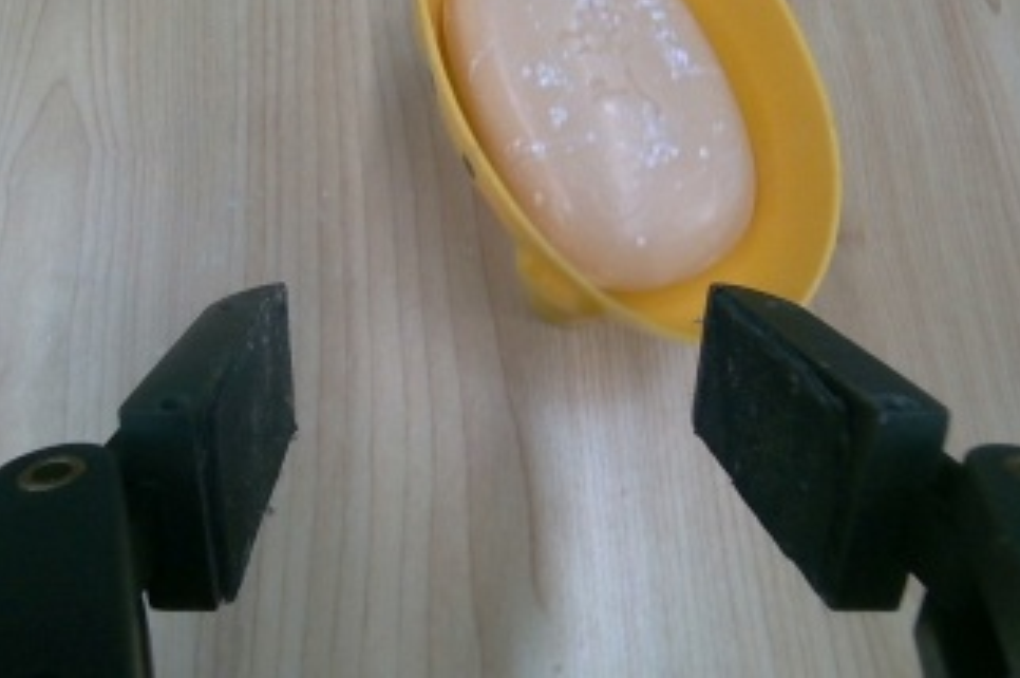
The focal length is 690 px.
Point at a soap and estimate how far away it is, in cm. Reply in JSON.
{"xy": [590, 80], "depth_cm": 14.3}
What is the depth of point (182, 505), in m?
0.068
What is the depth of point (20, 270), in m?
0.182
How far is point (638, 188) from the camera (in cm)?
13.9
